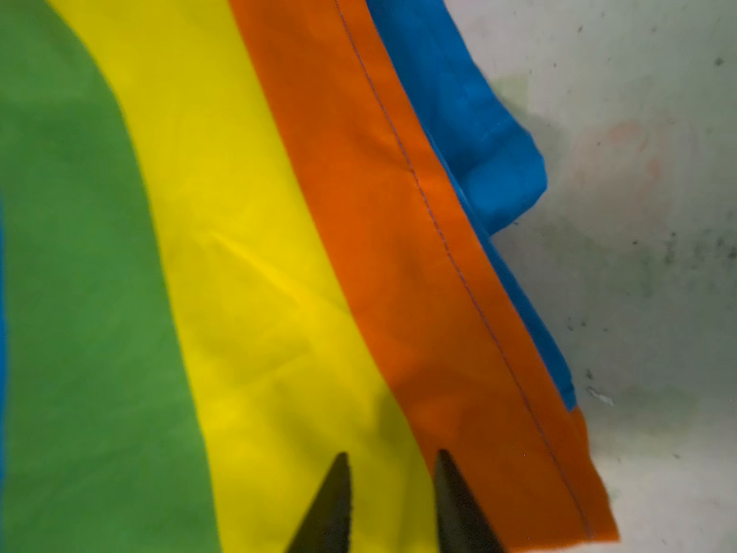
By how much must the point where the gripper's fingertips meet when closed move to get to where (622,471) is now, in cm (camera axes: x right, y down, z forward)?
(10.2, 2.3, 2.9)

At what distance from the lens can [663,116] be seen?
0.402 feet

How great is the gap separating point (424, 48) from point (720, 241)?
0.468 feet

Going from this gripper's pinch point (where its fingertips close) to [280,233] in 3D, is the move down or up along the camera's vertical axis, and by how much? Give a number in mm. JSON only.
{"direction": "up", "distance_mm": 67}

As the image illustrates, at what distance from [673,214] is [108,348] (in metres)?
0.220

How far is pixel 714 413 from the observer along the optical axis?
11.5 cm

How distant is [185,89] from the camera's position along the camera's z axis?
112 millimetres

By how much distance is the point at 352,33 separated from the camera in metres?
0.122

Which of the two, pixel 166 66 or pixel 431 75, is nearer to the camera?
pixel 166 66

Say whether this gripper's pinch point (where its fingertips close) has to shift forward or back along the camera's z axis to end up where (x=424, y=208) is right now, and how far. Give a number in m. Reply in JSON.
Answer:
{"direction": "forward", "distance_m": 0.023}

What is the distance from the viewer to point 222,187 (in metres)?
0.111

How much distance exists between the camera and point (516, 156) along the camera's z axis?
127 millimetres

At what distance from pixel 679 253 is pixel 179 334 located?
0.643ft

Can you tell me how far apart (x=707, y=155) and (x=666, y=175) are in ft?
0.054

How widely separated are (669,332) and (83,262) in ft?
0.725

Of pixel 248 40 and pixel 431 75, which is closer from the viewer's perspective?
pixel 248 40

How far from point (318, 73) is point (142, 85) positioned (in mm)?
60

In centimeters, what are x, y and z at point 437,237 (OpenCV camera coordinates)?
(2.6, -1.3, 11.4)

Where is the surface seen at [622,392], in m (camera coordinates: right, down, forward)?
(0.106, 0.046, 0.122)

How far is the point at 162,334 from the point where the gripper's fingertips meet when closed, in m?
0.086

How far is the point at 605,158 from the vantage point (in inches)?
4.97

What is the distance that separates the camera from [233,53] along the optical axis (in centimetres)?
11.4

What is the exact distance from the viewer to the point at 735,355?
0.114 m

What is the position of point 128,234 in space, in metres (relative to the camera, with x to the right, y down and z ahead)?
(-0.082, -0.013, 0.113)

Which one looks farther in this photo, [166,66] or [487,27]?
[487,27]
